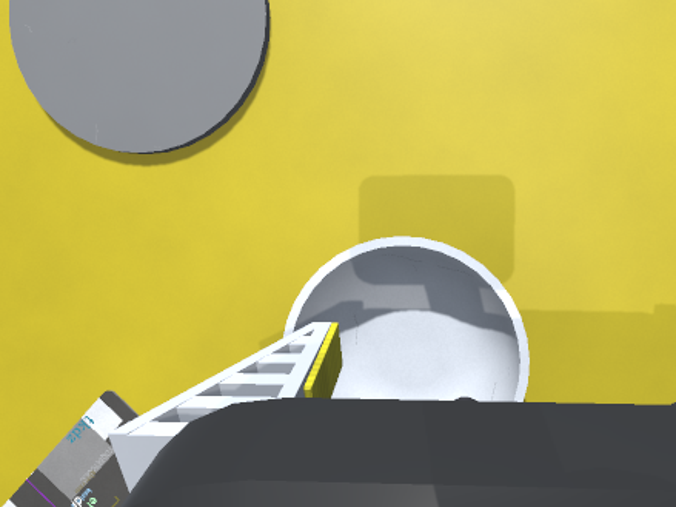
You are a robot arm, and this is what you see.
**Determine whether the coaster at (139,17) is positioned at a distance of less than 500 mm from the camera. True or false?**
true

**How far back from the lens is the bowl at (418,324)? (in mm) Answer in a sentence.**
The bowl at (418,324) has a depth from the camera of 187 mm.

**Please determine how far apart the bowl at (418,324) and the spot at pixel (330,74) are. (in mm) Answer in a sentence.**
distance from the bowl at (418,324) to the spot at pixel (330,74) is roughly 98 mm

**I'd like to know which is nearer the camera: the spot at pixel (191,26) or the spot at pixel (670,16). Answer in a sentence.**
Weighing the spot at pixel (191,26) against the spot at pixel (670,16) for camera distance, the nearer is the spot at pixel (670,16).

